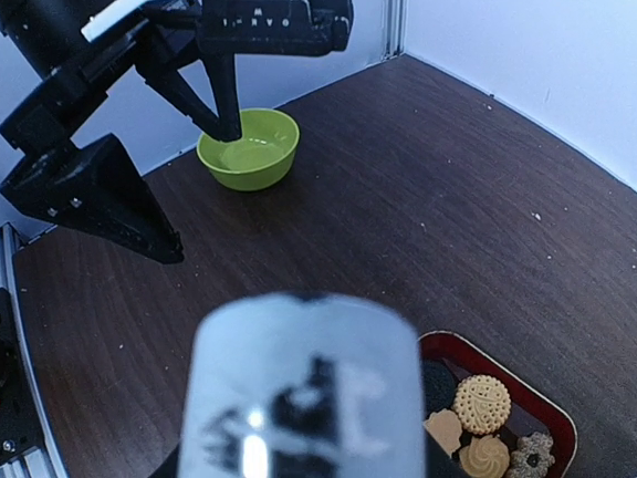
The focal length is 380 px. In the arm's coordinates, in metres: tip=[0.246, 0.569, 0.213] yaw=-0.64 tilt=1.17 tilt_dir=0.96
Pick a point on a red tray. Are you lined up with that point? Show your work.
Red tray: pixel (534, 413)
Going straight down, the gripper lands at: (324, 467)
Error right in the image ≈ 0.170 m
Error up in the image ≈ 0.017 m
Image right, in the arm's axes = (cos(yaw), sin(yaw)) = (cos(-0.64), sin(-0.64)) = (0.802, -0.597)
Image up, in the arm's axes = (-sin(yaw), cos(yaw)) = (0.597, 0.802)
Move = error right × image right + error up × image up = 0.170 × (0.802, -0.597) + 0.017 × (0.597, 0.802) = (0.146, -0.088) m
New position = tip + move = (0.246, 0.569) + (0.146, -0.088) = (0.392, 0.481) m
Distance to move = √(0.146² + (-0.088)²) = 0.170 m
Lined up (within 0.02 m)? 0.170 ≥ 0.02, so no
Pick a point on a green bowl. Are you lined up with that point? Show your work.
Green bowl: pixel (264, 151)
Going straight down, the gripper lands at: (324, 467)
Error right in the image ≈ -0.056 m
Error up in the image ≈ 0.333 m
Image right, in the arm's axes = (cos(yaw), sin(yaw)) = (cos(-0.64), sin(-0.64)) = (0.802, -0.597)
Image up, in the arm's axes = (-sin(yaw), cos(yaw)) = (0.597, 0.802)
Move = error right × image right + error up × image up = -0.056 × (0.802, -0.597) + 0.333 × (0.597, 0.802) = (0.154, 0.300) m
New position = tip + move = (0.246, 0.569) + (0.154, 0.300) = (0.400, 0.869) m
Distance to move = √(0.154² + 0.300²) = 0.337 m
Lined up (within 0.02 m)? 0.337 ≥ 0.02, so no
